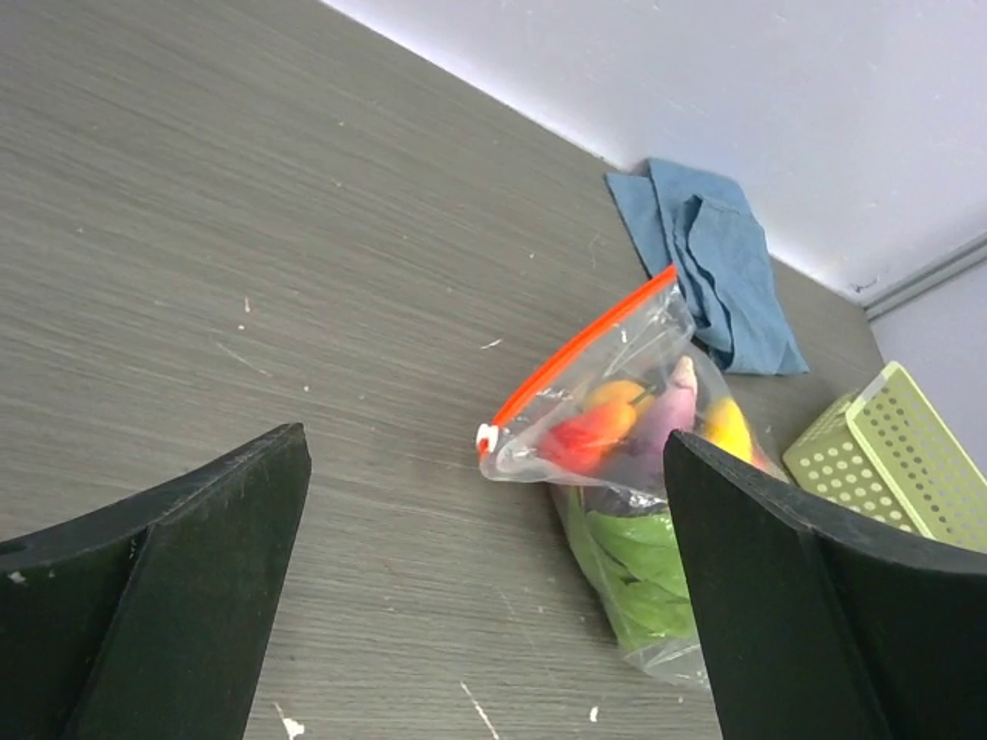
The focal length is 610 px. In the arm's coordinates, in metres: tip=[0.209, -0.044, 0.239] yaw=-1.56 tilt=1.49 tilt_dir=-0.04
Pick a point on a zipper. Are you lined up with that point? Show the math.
Zipper: pixel (549, 370)
Going straight down, the gripper lands at: (258, 615)
Offset right in the picture ≈ 0.138 m
Offset up in the picture ≈ 0.159 m
Picture right, in the arm's axes = (cos(yaw), sin(yaw)) = (cos(-1.56), sin(-1.56)) = (0.011, -1.000)
Picture up, in the arm's axes = (-sin(yaw), cos(yaw)) = (1.000, 0.011)
Move = offset right * picture right + offset up * picture up = 0.138 * (0.011, -1.000) + 0.159 * (1.000, 0.011) = (0.161, -0.136) m
Goal = tip + move = (0.209, -0.044) + (0.161, -0.136) = (0.370, -0.180) m
Distance to move = sqrt(0.161^2 + (-0.136)^2) = 0.211 m
Lined up (within 0.02 m)? 0.211 >= 0.02, so no
